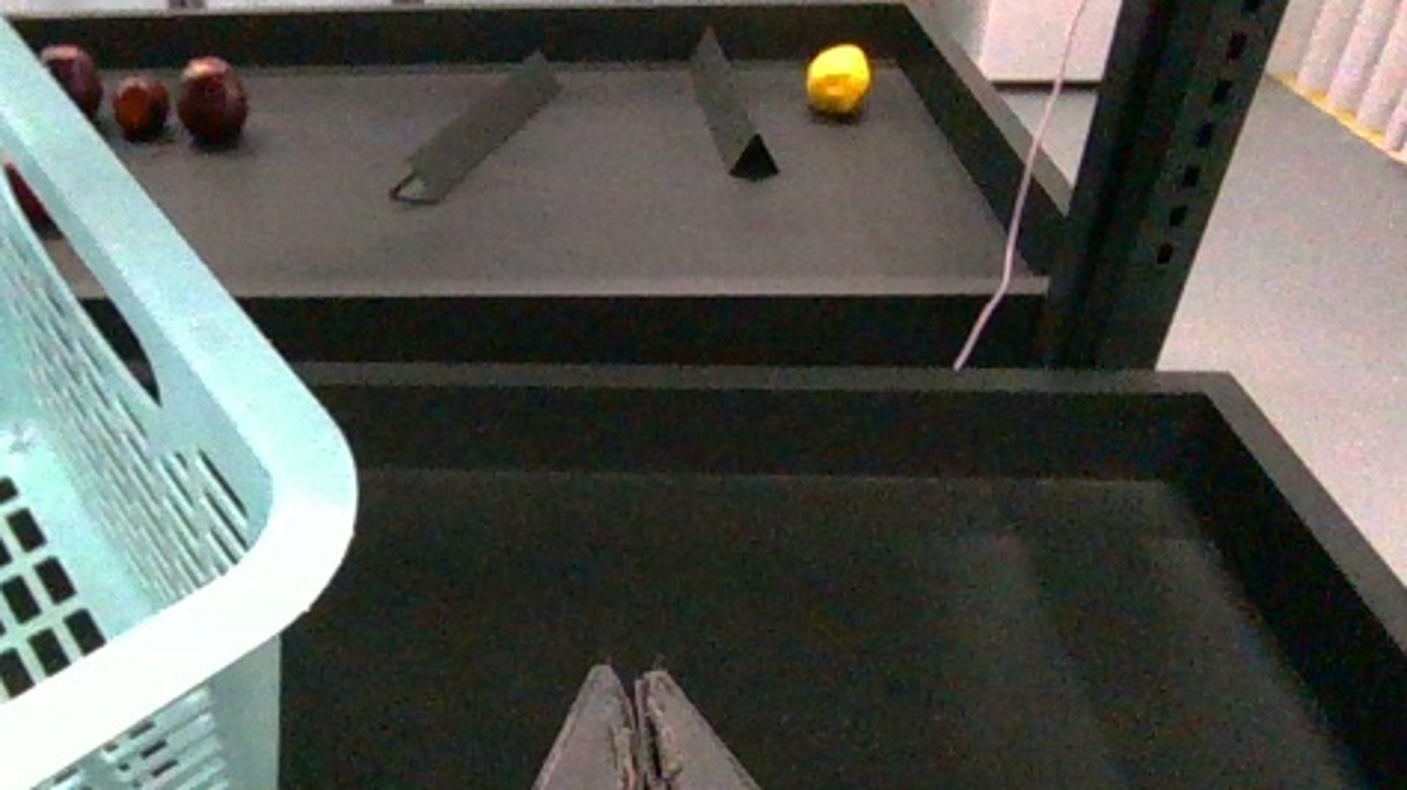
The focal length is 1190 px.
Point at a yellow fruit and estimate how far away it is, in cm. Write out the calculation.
Position in the image: (844, 78)
Edge pixels: (838, 46), (838, 120)
Size in pixels = 120 - 46 = 74 px
True size ≈ 8.1 cm
Distance from the camera = focal length * true size / size in pixels = 1190 * 8.1 / 74 = 130.3 cm
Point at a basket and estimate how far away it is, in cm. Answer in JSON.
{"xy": [179, 316], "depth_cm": 25.6}
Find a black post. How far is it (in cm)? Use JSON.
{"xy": [1185, 51], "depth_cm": 66.2}
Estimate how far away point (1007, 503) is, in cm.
76.8
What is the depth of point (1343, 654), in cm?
61.0
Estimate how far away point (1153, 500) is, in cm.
76.8
